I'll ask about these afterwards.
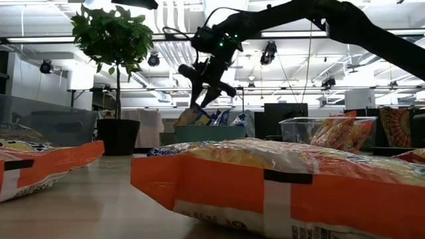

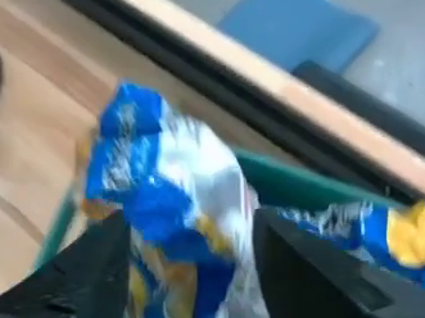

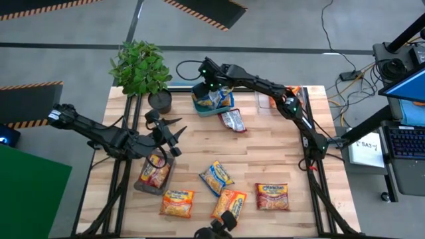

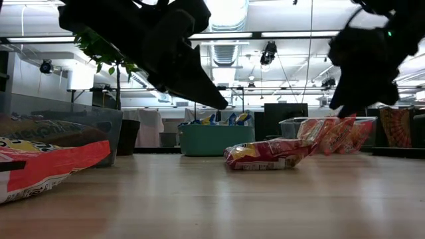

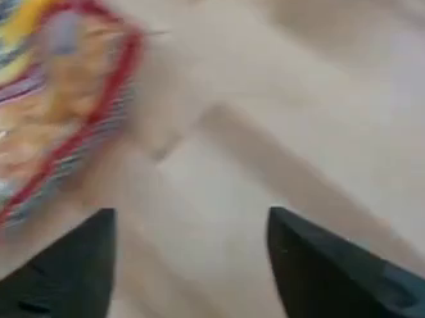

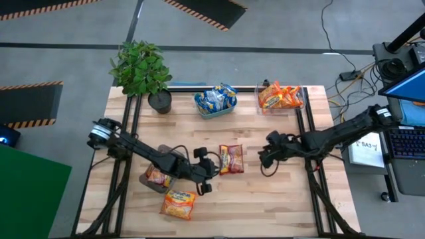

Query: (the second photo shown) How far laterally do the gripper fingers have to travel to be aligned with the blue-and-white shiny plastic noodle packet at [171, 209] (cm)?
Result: left by 0.8 cm
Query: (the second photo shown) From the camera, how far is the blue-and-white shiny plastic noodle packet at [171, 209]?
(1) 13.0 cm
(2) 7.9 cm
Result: 1
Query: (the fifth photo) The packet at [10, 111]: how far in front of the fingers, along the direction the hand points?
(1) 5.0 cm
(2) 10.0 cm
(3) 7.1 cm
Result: 2
